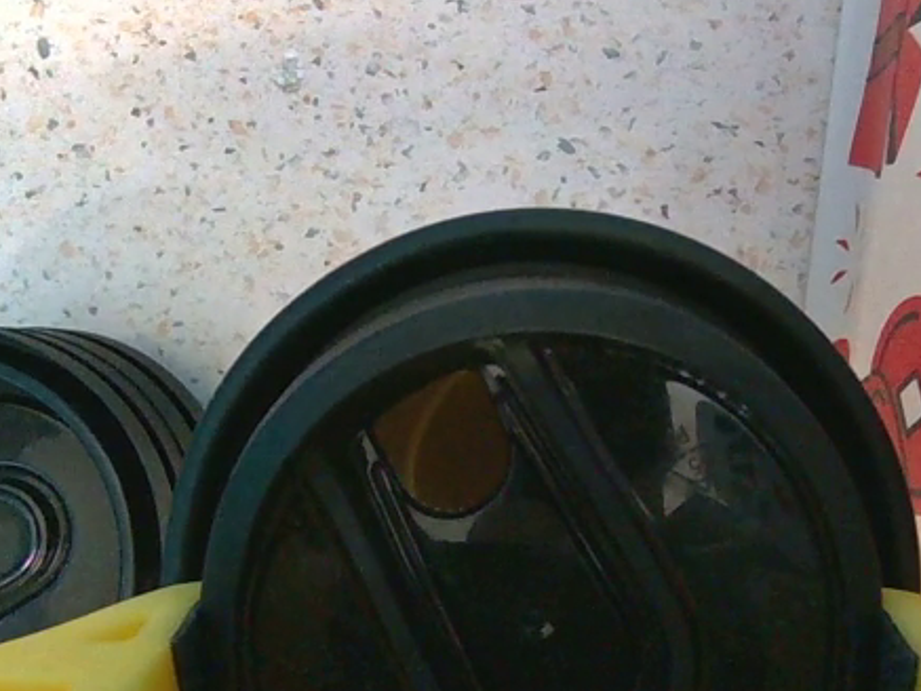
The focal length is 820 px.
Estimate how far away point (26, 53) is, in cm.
20.8
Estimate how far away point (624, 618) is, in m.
0.087
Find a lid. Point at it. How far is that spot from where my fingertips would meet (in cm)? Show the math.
Where the fingertips would meet: pixel (537, 639), depth ≈ 9.3 cm
Lid: pixel (542, 561), depth ≈ 8.8 cm
Forward = object depth - fingertip depth = 8.8 - 9.3 = -0.5 cm
Right of the fingertips ≈ 0.0 cm
Down from the fingertips ≈ -1.0 cm
Straight-line distance = √(forward² + right² + down²) = √((-0.5)² + 0.0² + (-1.0)²) = 1.1 cm
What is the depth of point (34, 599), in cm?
16.5
